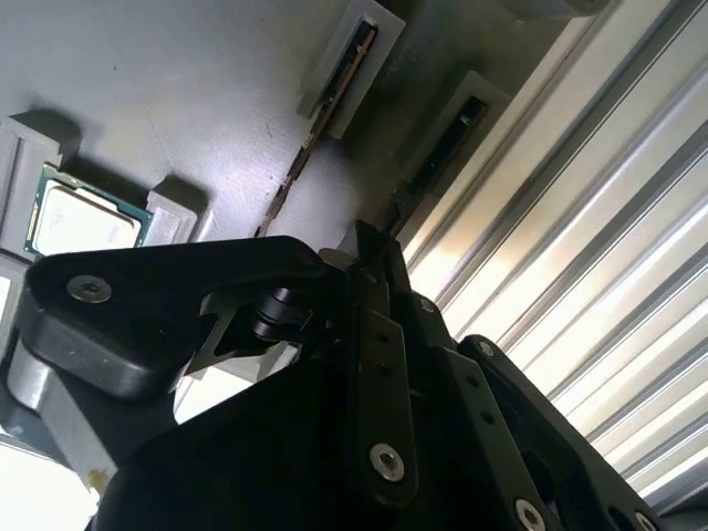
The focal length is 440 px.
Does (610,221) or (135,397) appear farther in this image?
(610,221)

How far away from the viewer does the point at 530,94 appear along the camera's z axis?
0.483 feet

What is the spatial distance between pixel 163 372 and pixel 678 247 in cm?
19.5

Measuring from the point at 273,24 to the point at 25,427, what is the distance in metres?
0.120

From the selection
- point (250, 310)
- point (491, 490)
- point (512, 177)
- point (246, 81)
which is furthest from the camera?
point (512, 177)

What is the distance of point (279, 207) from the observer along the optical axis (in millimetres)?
159

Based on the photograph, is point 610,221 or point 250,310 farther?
point 610,221

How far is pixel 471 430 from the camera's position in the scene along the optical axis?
76mm

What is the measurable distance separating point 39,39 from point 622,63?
0.186 meters

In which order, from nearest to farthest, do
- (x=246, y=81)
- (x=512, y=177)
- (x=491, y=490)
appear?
1. (x=491, y=490)
2. (x=246, y=81)
3. (x=512, y=177)

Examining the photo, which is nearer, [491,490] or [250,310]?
[491,490]

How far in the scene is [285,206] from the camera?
0.520ft

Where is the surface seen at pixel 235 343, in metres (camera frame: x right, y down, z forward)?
(-0.028, 0.019, 0.104)

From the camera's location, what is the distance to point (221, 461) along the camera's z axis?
0.061m

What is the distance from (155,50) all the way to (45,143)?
0.046 m

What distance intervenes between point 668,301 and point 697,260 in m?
0.021

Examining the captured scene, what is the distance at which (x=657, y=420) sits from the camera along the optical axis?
22.2 cm

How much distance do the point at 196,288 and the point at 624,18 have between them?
152mm

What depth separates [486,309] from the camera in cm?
19.0

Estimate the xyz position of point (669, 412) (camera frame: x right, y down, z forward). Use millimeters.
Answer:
(160, 75, 219)

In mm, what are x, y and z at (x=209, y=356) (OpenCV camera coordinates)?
(-32, 21, 97)

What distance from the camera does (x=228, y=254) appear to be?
9.9 cm

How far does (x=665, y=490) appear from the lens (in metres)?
0.249
